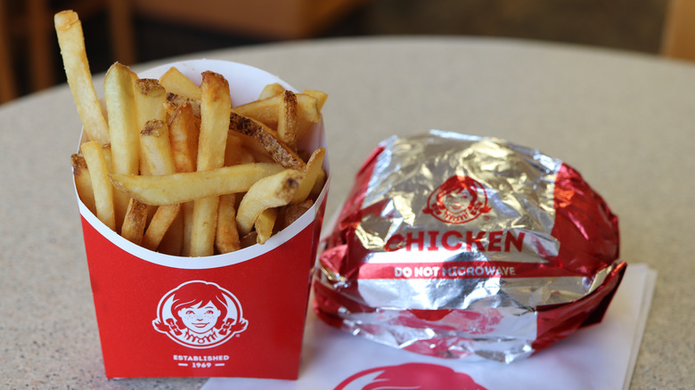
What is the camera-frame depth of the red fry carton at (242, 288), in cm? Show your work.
Edges: (204, 59), (204, 376)
Real size across the line of sight ≈ 13.0 cm
Size in the image = 376 - 59 = 317 px
Focal length ≈ 970 px
Depth = focal length × real size / size in the image = 970 × 13.0 / 317 = 39.8 cm
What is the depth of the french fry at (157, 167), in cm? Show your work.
Edges: (153, 119), (156, 250)
Real size across the line of sight ≈ 5.0 cm
Size in the image = √((156 - 153)² + (250 - 119)²) = 131 px
Depth = focal length × real size / size in the image = 970 × 5.0 / 131 = 37.0 cm
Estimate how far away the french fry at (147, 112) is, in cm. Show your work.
Edges: (139, 78), (146, 170)
Real size across the line of sight ≈ 3.6 cm
Size in the image = √((146 - 139)² + (170 - 78)²) = 92 px
Depth = focal length × real size / size in the image = 970 × 3.6 / 92 = 38.0 cm
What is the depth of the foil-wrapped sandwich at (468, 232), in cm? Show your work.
Edges: (317, 261), (626, 263)
Real size across the line of sight ≈ 13.5 cm
Size in the image = √((626 - 317)² + (263 - 261)²) = 309 px
Depth = focal length × real size / size in the image = 970 × 13.5 / 309 = 42.4 cm
